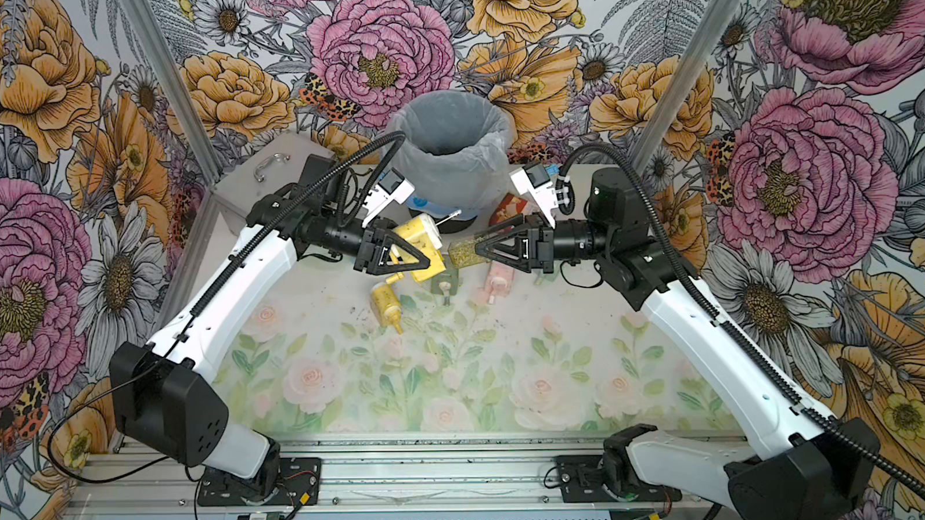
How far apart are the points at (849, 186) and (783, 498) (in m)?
0.526
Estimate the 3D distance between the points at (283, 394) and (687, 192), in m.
1.013
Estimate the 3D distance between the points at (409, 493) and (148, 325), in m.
0.658
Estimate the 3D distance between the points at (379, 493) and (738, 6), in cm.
115.5
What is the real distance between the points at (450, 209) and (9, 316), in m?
0.769
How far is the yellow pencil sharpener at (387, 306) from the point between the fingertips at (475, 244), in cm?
31.3
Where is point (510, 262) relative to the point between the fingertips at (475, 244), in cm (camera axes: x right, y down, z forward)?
4.2, 2.2, -3.9
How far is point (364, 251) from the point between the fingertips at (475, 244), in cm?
16.3
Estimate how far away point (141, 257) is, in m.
0.941
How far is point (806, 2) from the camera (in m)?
0.742
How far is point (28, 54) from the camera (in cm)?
65.9
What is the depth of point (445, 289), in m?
0.943
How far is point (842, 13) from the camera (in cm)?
68.1
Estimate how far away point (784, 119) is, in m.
0.788
